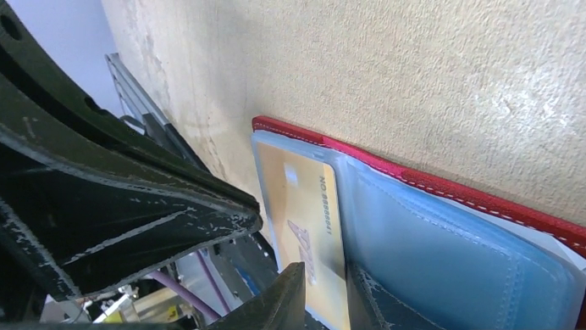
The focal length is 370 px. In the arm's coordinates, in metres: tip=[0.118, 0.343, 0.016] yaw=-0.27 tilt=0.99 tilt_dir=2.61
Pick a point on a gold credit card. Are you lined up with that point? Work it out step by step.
Gold credit card: pixel (300, 180)
Going straight down, the gripper lands at: (335, 269)
Gap right in the picture ≈ -0.022 m
Gap up in the picture ≈ 0.032 m
Picture right, in the arm's axes = (cos(yaw), sin(yaw)) = (cos(-0.27), sin(-0.27)) = (0.964, -0.267)
Picture up, in the arm's axes = (-sin(yaw), cos(yaw)) = (0.267, 0.964)
Move = gap right × picture right + gap up × picture up = -0.022 × (0.964, -0.267) + 0.032 × (0.267, 0.964) = (-0.013, 0.037) m
Goal = tip + move = (0.118, 0.343) + (-0.013, 0.037) = (0.105, 0.380) m
Length of the move = √((-0.013)² + 0.037²) = 0.039 m
Lined up (within 0.02 m)? 0.039 ≥ 0.02, so no
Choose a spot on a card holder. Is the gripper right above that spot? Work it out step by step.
Card holder: pixel (477, 279)
Going straight down, the gripper lands at: (335, 269)
Gap right in the picture ≈ 0.057 m
Gap up in the picture ≈ 0.042 m, ignoring height (the point only appears below the landing spot because of the viewpoint)
Picture right, in the arm's axes = (cos(yaw), sin(yaw)) = (cos(-0.27), sin(-0.27)) = (0.964, -0.267)
Picture up, in the arm's axes = (-sin(yaw), cos(yaw)) = (0.267, 0.964)
Move = gap right × picture right + gap up × picture up = 0.057 × (0.964, -0.267) + 0.042 × (0.267, 0.964) = (0.066, 0.025) m
Goal = tip + move = (0.118, 0.343) + (0.066, 0.025) = (0.184, 0.368) m
Length of the move = √(0.066² + 0.025²) = 0.071 m
Lined up (within 0.02 m)? 0.071 ≥ 0.02, so no
